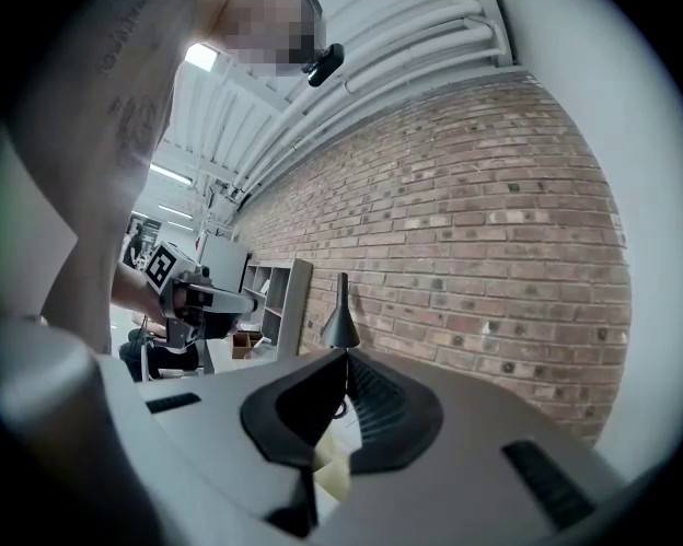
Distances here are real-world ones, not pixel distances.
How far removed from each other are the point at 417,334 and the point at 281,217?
1.542m

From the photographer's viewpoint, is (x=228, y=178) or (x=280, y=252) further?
(x=228, y=178)

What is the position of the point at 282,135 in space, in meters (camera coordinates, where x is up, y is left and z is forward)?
(1.537, 0.663, 1.449)

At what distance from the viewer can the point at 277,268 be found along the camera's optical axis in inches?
43.15

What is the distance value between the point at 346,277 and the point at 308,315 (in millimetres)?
398

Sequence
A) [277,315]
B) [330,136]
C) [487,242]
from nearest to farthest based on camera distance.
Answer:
[487,242] < [277,315] < [330,136]

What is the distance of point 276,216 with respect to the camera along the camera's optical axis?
5.449 feet

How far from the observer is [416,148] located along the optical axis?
2.187ft

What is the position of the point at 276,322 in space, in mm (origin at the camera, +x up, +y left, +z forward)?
(-348, 457, 1091)

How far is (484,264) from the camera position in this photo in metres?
0.424

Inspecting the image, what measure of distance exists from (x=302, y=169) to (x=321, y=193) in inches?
27.03

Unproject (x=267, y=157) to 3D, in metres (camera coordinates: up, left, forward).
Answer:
(1.409, 0.909, 1.652)

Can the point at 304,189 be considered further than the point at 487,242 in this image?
Yes

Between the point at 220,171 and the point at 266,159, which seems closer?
the point at 266,159

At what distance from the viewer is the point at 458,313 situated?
0.455 meters

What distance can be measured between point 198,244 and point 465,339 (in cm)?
237.3

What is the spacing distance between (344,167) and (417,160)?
21.52 inches

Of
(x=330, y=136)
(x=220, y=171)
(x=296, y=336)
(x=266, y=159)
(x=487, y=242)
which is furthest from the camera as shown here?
(x=220, y=171)

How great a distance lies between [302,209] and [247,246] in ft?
4.539

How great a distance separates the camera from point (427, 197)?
1.953 ft

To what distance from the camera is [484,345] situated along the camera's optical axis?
0.380 meters

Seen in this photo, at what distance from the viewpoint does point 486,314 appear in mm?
396

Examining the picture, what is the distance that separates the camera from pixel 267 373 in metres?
0.064
